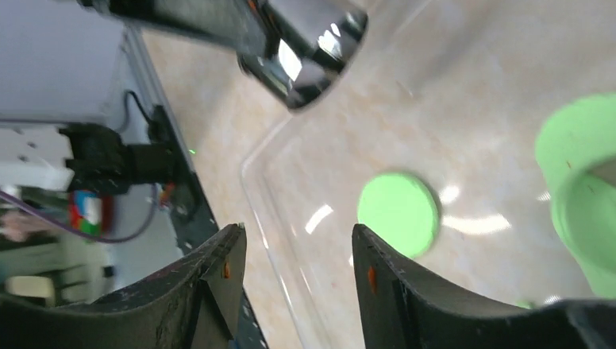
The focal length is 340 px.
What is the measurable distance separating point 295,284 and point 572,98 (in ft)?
0.903

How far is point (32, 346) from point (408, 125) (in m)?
0.240

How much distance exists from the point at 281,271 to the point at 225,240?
0.261m

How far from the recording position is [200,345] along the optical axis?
0.283 feet

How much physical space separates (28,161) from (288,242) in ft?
1.001

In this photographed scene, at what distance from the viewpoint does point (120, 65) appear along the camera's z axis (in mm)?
694

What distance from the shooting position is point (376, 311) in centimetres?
10.2

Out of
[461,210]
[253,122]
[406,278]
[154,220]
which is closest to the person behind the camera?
[406,278]

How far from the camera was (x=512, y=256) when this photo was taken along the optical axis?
0.669 ft

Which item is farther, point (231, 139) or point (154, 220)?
point (154, 220)

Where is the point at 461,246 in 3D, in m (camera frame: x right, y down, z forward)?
(0.102, 0.048, 0.226)

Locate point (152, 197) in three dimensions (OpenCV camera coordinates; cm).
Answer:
(-28.0, 4.2, 61.2)

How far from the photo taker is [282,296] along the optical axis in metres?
0.368

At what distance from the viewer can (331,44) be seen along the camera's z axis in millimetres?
163

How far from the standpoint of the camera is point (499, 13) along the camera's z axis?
20.1 centimetres

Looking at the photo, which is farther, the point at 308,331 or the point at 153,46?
the point at 153,46

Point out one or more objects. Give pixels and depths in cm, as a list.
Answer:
- wrapper (398, 214): 24.8 cm
- dough (596, 190): 16.9 cm

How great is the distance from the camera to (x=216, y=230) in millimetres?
462
